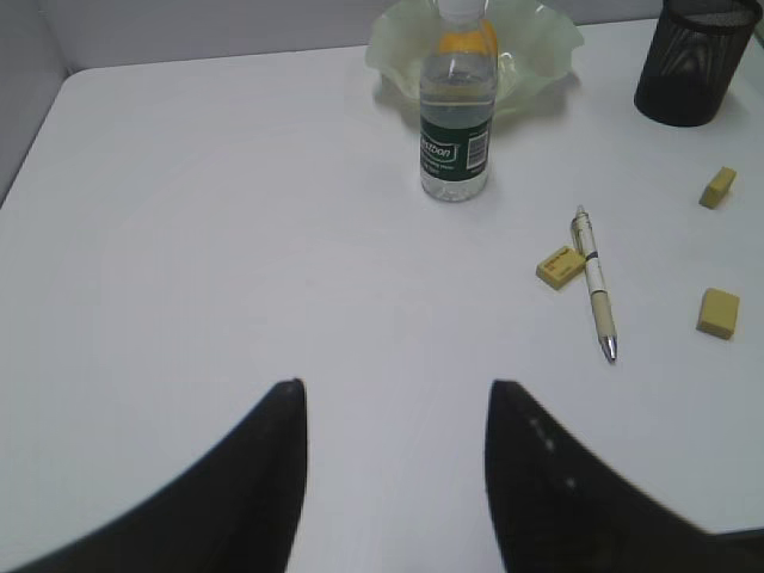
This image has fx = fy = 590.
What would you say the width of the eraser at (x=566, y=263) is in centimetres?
2.2
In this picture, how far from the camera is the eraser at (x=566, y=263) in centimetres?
44.2
